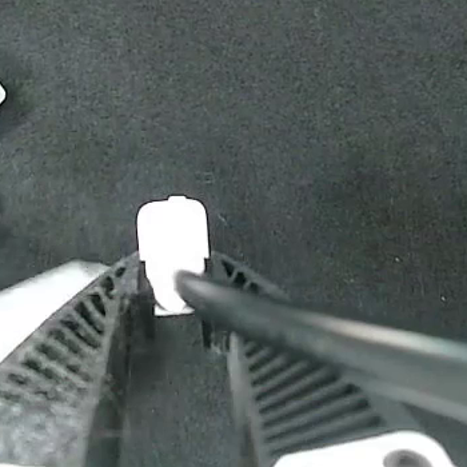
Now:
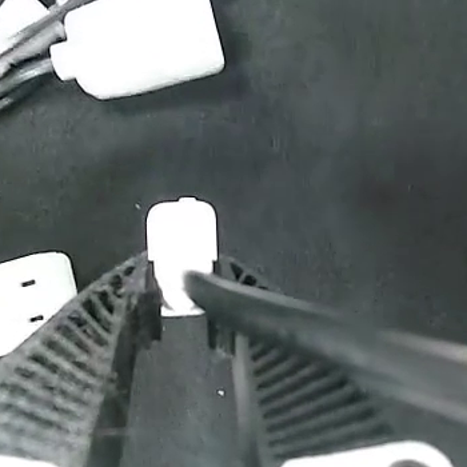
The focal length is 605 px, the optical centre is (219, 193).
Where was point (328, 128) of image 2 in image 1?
[86, 248]
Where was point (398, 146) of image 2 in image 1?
hidden
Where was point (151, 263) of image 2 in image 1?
moved
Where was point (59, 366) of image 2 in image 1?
on the gripper
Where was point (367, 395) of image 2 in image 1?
on the gripper
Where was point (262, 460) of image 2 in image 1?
on the gripper
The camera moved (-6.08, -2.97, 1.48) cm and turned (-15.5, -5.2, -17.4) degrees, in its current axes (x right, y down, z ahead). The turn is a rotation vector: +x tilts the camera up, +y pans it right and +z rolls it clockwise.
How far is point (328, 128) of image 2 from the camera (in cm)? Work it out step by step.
In image 1: (86, 248)
Lens distortion: small
With the camera's turn undone = (86, 248) rotated by (15.5, 5.2, 17.4) degrees = (155, 51)
Disparity in x = 155 - 328 = -173 px
Pixels from centre = 155 - 219 = -64 px
Depth = (focal length * move right - pixels from centre * move ahead) / disparity = (605 * (-6.08) - (-64) * 1.48) / (-173) = (-3678.4 - (-94.72)) / (-173) = -3583.68 / (-173) = 20.7 cm
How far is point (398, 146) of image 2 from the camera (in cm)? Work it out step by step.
In image 1: hidden, so can't triangulate
Depth by eye: about 20.3 cm
